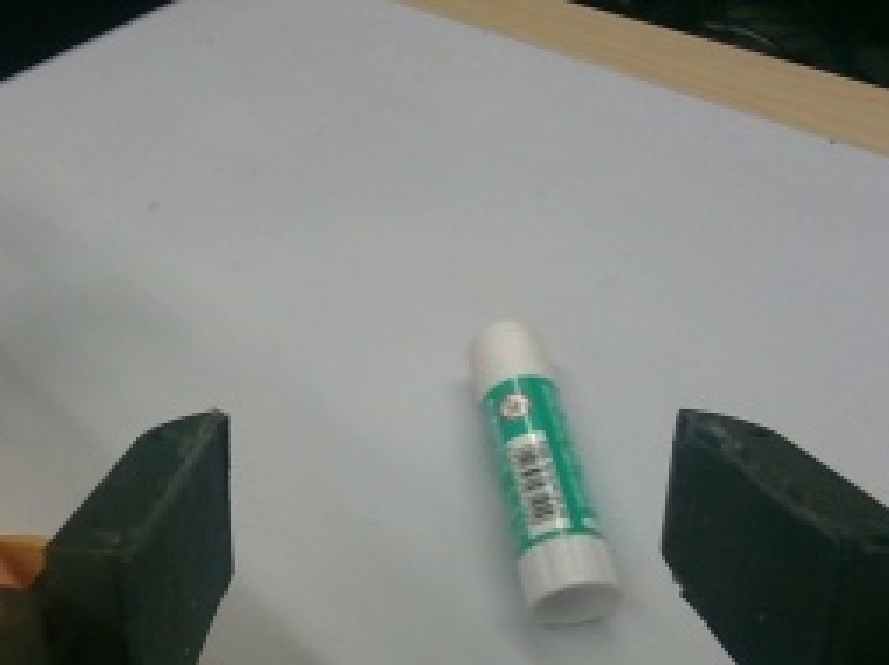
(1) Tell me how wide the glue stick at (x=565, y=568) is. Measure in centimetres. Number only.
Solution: 2.2
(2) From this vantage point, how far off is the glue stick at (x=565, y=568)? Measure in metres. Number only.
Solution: 0.192
